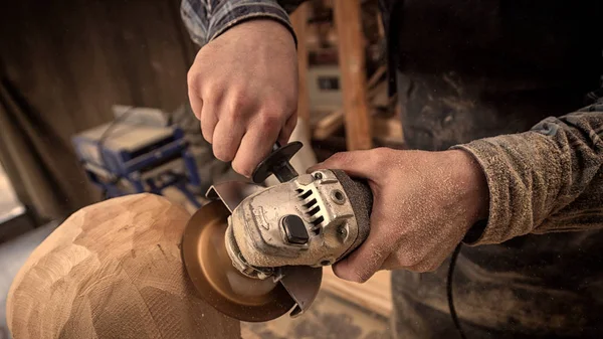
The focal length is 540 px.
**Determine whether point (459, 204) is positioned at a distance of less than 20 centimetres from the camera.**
No

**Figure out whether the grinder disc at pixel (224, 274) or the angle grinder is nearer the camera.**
The angle grinder

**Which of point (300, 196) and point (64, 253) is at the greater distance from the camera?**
Point (64, 253)

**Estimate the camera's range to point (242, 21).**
50.2 centimetres

